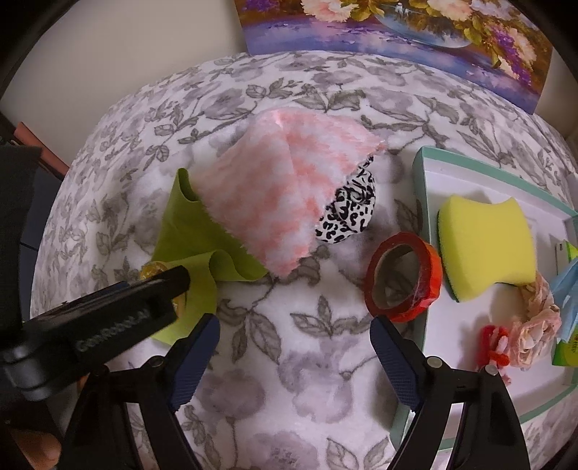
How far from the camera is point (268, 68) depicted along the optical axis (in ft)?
0.834

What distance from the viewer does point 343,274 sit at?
0.518 ft

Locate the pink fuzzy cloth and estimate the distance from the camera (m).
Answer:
(285, 192), 0.118 m

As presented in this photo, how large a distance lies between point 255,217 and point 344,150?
6.7 cm

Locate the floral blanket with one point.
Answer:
(289,362)

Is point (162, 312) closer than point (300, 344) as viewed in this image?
Yes

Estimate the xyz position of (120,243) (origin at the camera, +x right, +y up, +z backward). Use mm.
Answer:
(-201, 13, -203)

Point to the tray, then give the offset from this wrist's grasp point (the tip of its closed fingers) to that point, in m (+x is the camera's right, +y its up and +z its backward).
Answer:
[421,159], offset (0.098, 0.110, -0.010)

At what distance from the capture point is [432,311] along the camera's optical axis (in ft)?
0.448

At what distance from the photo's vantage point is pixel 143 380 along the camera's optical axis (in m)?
0.053

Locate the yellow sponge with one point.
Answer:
(488, 250)

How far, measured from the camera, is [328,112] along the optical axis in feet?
0.670

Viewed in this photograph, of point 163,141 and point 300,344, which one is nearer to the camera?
point 300,344

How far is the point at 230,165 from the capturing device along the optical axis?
0.136 m

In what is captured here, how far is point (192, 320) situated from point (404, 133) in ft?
0.867

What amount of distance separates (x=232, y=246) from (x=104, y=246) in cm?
20.4

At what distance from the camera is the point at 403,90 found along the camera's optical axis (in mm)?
203

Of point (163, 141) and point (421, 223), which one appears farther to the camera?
point (163, 141)

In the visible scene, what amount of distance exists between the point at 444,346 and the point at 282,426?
0.136 metres

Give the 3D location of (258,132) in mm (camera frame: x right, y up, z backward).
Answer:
(-22, 79, -127)

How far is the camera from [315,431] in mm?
128
